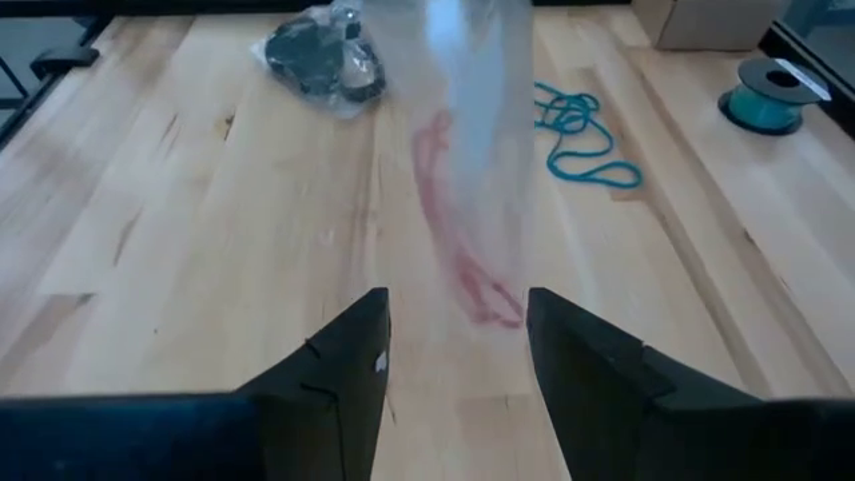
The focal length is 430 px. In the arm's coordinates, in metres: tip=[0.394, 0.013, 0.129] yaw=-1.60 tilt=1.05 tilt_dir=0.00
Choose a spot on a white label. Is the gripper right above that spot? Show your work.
White label: at (784, 64)
Spot straight below the gripper: (457, 453)
Error right in the picture ≈ 0.298 m
Error up in the picture ≈ 0.305 m
Picture right, in the arm's axes = (cos(yaw), sin(yaw)) = (cos(-1.60), sin(-1.60)) = (-0.029, -1.000)
Picture up, in the arm's axes = (-sin(yaw), cos(yaw)) = (1.000, -0.029)
Move = error right × picture right + error up × picture up = 0.298 × (-0.029, -1.000) + 0.305 × (1.000, -0.029) = (0.296, -0.307) m
Target = tip + move = (0.394, 0.013) + (0.296, -0.307) = (0.690, -0.294) m
Distance to move = √(0.296² + (-0.307)²) = 0.426 m
Lined up (within 0.02 m)? 0.426 ≥ 0.02, so no
